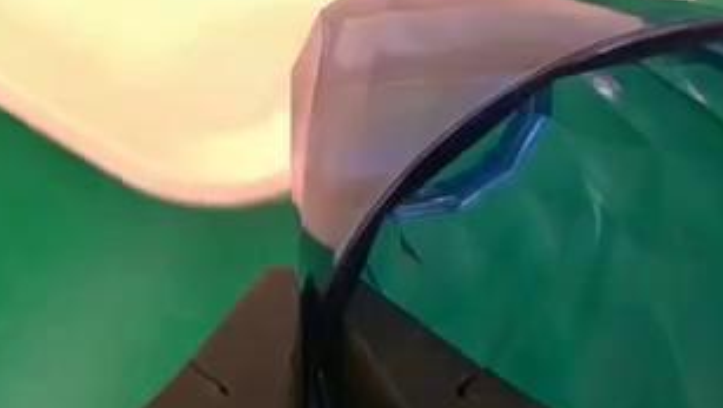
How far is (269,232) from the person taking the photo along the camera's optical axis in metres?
0.299

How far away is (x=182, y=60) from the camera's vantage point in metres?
0.276

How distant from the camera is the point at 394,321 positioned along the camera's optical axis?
8.7 centimetres

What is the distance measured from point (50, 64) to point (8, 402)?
0.431ft

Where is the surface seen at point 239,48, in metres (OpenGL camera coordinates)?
(-0.046, 0.059, -0.282)

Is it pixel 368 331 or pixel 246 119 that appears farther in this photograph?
pixel 246 119

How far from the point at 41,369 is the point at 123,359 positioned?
0.032 metres

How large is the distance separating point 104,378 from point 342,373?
232 millimetres

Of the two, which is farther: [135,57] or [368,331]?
[135,57]

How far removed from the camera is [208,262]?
11.59 inches

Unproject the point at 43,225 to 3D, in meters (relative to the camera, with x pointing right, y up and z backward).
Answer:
(-0.119, -0.008, -0.273)

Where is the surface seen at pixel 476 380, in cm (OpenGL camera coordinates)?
(1.0, -1.6, -7.4)

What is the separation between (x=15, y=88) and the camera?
0.796 ft

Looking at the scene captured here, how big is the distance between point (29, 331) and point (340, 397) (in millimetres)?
229

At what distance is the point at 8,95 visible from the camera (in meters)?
0.241

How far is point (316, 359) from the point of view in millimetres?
94

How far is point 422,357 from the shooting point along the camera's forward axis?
0.078m

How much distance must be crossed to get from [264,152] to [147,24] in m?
0.064

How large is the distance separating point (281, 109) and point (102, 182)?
73mm

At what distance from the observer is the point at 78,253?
27.9 cm
